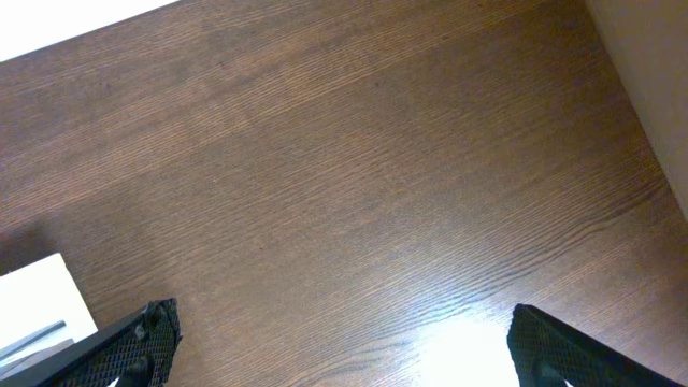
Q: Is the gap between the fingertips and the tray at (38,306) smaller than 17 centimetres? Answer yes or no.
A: no
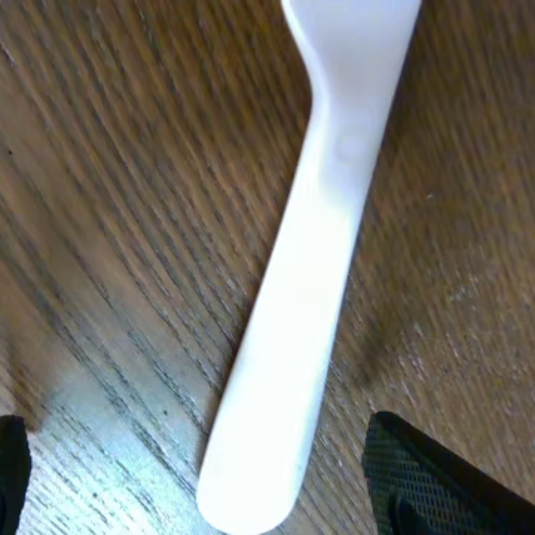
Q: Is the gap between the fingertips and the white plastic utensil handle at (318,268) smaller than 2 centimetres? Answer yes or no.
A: no
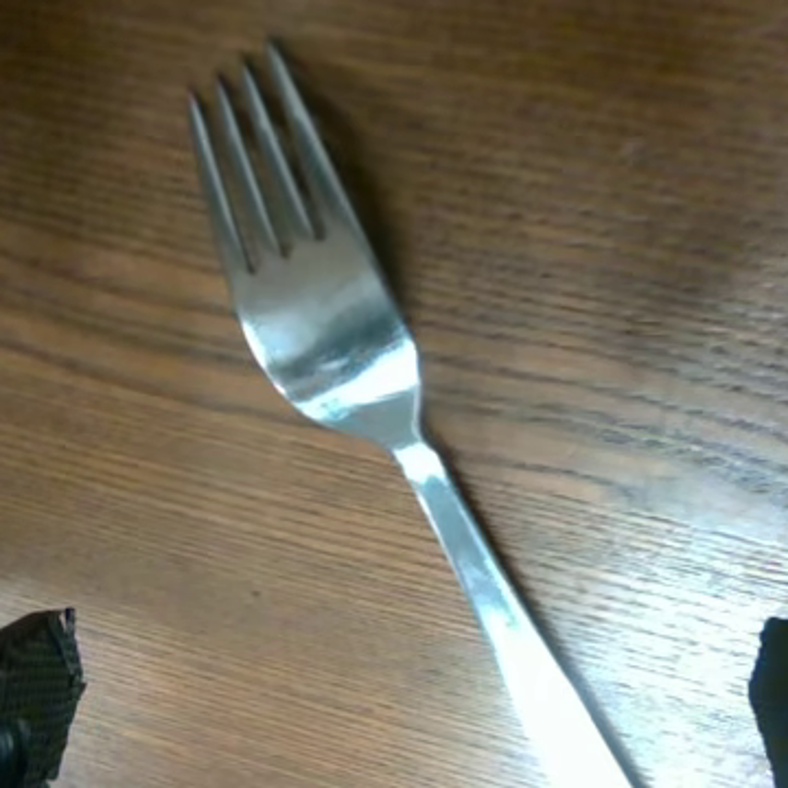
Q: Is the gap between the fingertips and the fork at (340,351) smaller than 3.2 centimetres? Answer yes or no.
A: no
